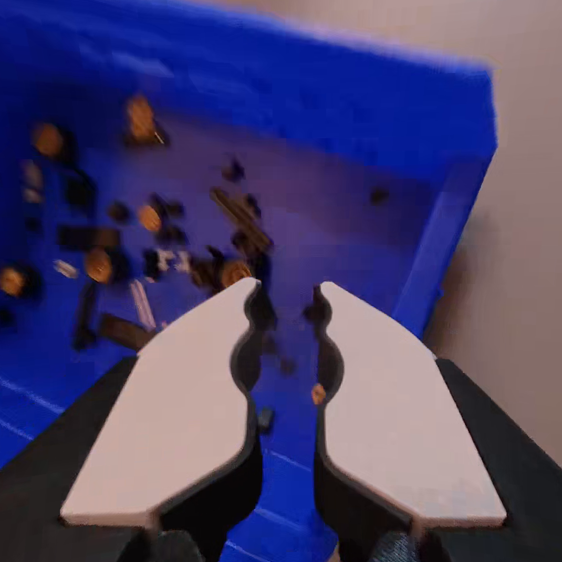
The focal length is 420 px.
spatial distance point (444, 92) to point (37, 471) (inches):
6
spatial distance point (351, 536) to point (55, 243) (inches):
12
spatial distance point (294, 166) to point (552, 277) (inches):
6
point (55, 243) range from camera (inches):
12
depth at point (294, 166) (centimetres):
25
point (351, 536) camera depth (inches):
3
